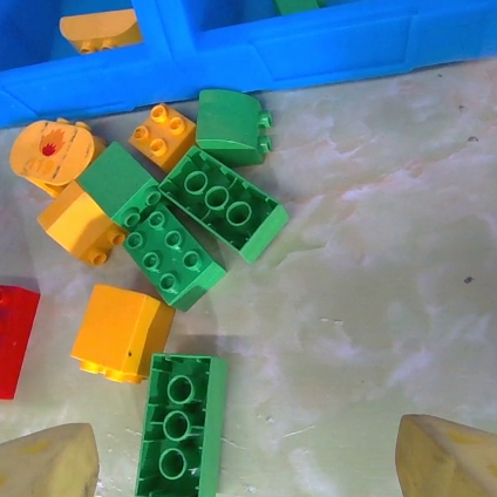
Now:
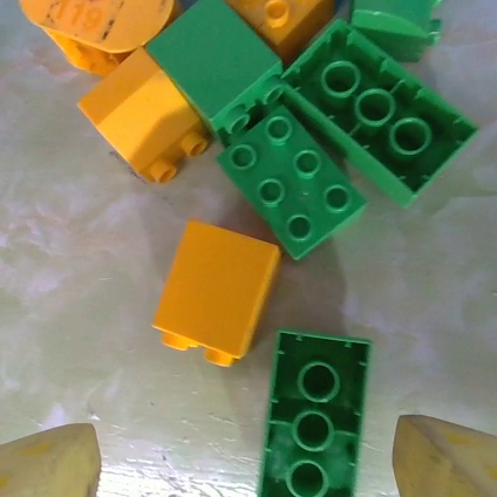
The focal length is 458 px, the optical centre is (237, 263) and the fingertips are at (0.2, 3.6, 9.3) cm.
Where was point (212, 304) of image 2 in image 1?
[106, 337]
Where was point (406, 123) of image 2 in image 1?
[237, 205]
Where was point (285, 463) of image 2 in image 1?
[158, 452]
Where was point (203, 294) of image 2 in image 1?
[101, 331]
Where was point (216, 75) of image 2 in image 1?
[115, 191]
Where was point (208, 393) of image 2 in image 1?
[124, 412]
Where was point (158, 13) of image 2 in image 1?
[84, 158]
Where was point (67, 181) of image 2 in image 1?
[43, 271]
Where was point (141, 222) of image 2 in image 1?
[86, 293]
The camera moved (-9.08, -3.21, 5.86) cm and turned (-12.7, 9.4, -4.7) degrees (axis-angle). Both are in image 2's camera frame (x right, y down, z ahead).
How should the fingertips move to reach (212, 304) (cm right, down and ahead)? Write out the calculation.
Match in image 1: (106, 337)
Lens distortion: small
With the camera's turn undone = (106, 337) rotated by (12.7, -9.4, 4.7) degrees = (19, 221)
Disparity in x = 19 − 212 = -193 px
Pixels from centre = 19 − 237 = -218 px
Depth = (focal length × move right − pixels from centre × move ahead) / disparity = (458 × (-9.08) − (-218) × 5.86) / (-193) = (-4158.64 − (-1277.48)) / (-193) = -2881.16 / (-193) = 14.9 cm
Right of the camera = (x − centre x) × depth / focal length = (212 − 237) × 14.9 / 458 = -0.8 cm
Down from the camera = (y − centre y) × depth / focal length = (304 − 263) × 14.9 / 458 = 1.3 cm
From the fingertips = (right, down, depth) − fingertips = (-0.8, 1.3, 14.9) − (0.2, 3.6, 9.3) = (-1.0, -2.3, 5.6) cm
Between the fingers? no
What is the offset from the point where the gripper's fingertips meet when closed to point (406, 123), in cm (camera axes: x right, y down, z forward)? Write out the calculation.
Match in image 1: (237, 205)
Lens distortion: small
With the camera's turn undone = (237, 205) rotated by (12.7, -9.4, 4.7) degrees = (168, 92)
Disparity in x = 168 − 406 = -238 px
Pixels from centre = 168 − 237 = -69 px
Depth = (focal length × move right − pixels from centre × move ahead) / disparity = (458 × (-9.08) − (-69) × 5.86) / (-238) = (-4158.64 − (-404.34)) / (-238) = -3754.3 / (-238) = 15.8 cm
Right of the camera = (x − centre x) × depth / focal length = (406 − 237) × 15.8 / 458 = 5.8 cm
Down from the camera = (y − centre y) × depth / focal length = (123 − 263) × 15.8 / 458 = -4.8 cm
From the fingertips = (right, down, depth) − fingertips = (5.8, -4.8, 15.8) − (0.2, 3.6, 9.3) = (5.6, -8.4, 6.5) cm
Between the fingers? no
